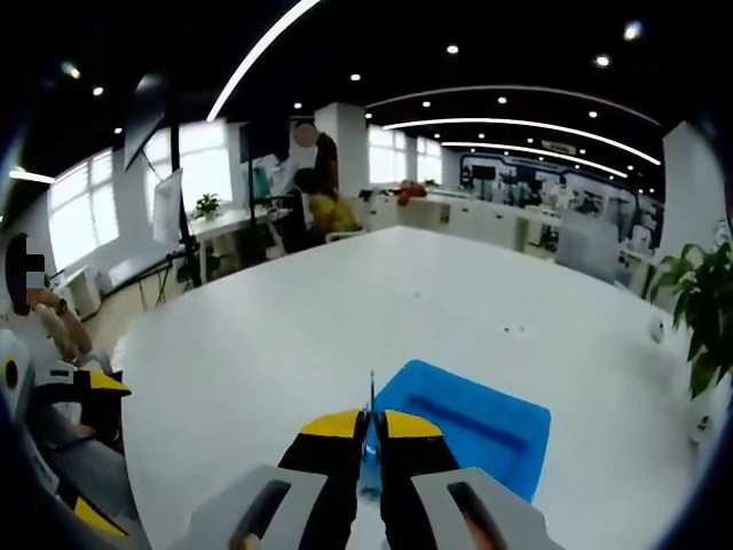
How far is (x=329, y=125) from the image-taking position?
3.378 m

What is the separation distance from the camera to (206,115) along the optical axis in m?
2.525

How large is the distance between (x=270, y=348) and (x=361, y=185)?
4389mm

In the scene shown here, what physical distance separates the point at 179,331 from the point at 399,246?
2.341 feet

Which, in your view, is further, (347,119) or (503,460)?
(347,119)

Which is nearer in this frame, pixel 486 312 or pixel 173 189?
pixel 486 312

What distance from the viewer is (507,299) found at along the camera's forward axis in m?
0.478

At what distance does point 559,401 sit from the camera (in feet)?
0.734

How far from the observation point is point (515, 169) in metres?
4.143

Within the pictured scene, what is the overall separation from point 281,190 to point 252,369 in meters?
2.354

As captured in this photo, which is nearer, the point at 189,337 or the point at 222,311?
the point at 189,337

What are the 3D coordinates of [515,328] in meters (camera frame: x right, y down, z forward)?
(0.268, 0.065, 0.383)

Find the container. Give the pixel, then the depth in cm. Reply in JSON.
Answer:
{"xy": [481, 423], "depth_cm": 21.6}

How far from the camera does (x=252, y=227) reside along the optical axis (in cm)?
165.5

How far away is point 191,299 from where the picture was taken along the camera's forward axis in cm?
50.2

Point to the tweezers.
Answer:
[371,397]

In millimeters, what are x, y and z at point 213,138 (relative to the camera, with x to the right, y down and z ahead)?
(-2636, -2622, 2831)

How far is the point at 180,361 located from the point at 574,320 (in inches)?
30.35

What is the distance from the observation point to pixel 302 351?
349 millimetres
